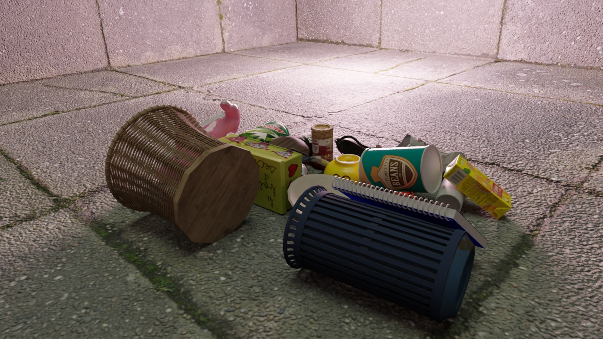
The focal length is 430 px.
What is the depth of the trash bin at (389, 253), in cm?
63.9
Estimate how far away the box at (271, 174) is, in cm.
94.3
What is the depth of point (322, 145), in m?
1.065
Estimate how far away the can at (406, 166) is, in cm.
91.4
